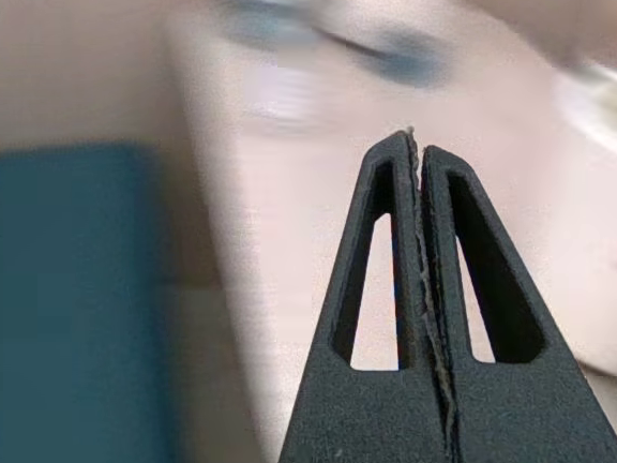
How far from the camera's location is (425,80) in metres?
1.175

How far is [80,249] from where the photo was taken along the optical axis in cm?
123.5

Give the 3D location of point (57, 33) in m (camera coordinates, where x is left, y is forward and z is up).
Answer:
(0.492, 1.363, 0.389)

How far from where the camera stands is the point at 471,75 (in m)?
1.224

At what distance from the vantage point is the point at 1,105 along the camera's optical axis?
1430 millimetres

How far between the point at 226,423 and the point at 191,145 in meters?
0.617

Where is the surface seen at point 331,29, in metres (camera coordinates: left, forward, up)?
(-0.046, 1.353, 0.401)

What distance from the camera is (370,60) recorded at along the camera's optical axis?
1.248 metres

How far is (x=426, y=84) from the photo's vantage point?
118.0cm

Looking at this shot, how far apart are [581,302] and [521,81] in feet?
2.194

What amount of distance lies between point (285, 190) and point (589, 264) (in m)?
0.406

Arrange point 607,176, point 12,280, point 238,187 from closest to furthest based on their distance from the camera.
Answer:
point 607,176, point 238,187, point 12,280

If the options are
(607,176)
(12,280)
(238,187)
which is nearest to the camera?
(607,176)

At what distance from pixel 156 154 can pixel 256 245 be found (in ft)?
2.797

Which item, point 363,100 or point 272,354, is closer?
point 272,354

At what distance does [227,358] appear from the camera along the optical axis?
165.8 centimetres

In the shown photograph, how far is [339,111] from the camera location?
1083mm

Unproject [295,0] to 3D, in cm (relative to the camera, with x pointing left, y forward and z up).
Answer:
(2.4, 125.2, 42.4)

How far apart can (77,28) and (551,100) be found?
913mm

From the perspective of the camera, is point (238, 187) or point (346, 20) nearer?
point (238, 187)

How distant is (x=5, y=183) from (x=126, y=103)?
0.958 feet

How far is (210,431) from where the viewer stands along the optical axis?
1494 millimetres

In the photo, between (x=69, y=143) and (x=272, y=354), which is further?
(x=69, y=143)
